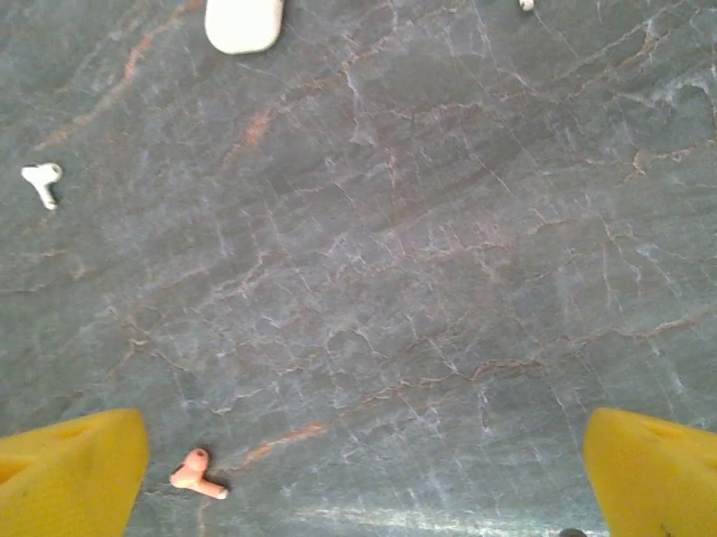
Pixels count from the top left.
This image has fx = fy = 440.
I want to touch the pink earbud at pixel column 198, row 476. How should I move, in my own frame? 3.6 inches to the left, 5.5 inches down and 3.9 inches forward
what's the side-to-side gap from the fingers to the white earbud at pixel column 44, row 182 8.7 inches to the left
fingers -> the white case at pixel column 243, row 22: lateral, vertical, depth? 2.6 inches to the left, 3.5 inches up and 8.0 inches forward
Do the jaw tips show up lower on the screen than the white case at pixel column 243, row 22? yes
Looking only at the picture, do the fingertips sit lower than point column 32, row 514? no
